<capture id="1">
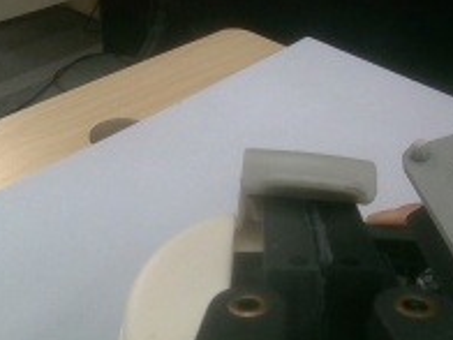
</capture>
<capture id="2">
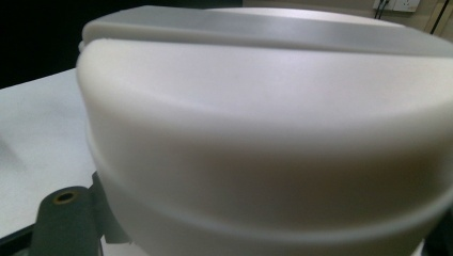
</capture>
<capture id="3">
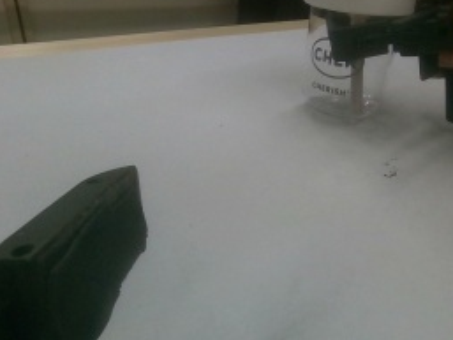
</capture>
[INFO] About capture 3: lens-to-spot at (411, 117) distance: 13 inches
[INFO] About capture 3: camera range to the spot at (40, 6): 57 inches
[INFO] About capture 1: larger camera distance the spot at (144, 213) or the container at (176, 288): The spot at (144, 213)
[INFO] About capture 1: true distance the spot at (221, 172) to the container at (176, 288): 9 inches
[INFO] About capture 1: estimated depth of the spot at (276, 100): 18 inches
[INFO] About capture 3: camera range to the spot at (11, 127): 11 inches
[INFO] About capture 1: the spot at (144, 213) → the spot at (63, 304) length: 3 inches
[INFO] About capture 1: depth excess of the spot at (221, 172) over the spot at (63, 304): 4 inches
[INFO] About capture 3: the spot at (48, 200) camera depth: 9 inches
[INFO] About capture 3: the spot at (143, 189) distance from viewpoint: 9 inches
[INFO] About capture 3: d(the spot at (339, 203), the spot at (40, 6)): 61 inches
